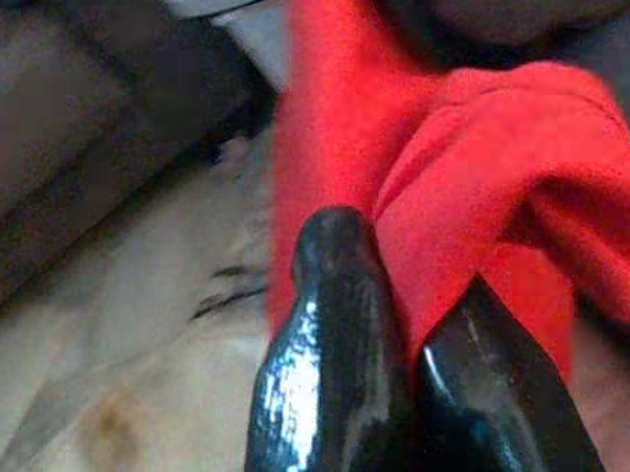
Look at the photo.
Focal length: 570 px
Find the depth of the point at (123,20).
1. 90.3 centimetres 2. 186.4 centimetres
1. 90.3 centimetres
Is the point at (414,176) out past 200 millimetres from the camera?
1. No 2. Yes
1. No
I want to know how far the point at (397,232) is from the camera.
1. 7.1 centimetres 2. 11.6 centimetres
1. 7.1 centimetres
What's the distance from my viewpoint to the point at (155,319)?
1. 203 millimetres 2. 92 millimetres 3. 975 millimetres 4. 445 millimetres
3. 975 millimetres
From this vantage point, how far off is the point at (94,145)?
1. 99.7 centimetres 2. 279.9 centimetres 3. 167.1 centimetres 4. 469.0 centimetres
1. 99.7 centimetres
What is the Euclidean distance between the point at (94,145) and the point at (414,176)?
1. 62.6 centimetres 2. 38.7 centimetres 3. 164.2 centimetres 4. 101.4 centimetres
4. 101.4 centimetres
